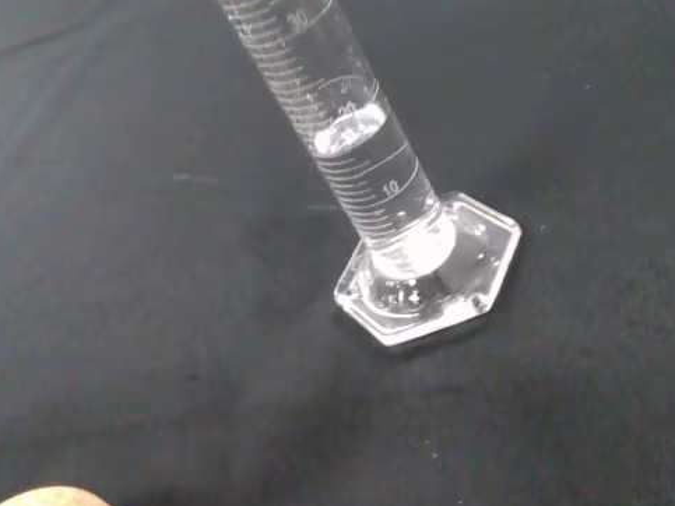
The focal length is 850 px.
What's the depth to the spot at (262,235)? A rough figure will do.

approximately 33 cm

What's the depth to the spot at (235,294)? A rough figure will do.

approximately 31 cm

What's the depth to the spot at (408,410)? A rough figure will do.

approximately 24 cm

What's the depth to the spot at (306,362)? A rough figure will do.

approximately 27 cm

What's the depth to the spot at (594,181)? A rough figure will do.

approximately 27 cm

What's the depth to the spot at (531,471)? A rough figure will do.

approximately 21 cm

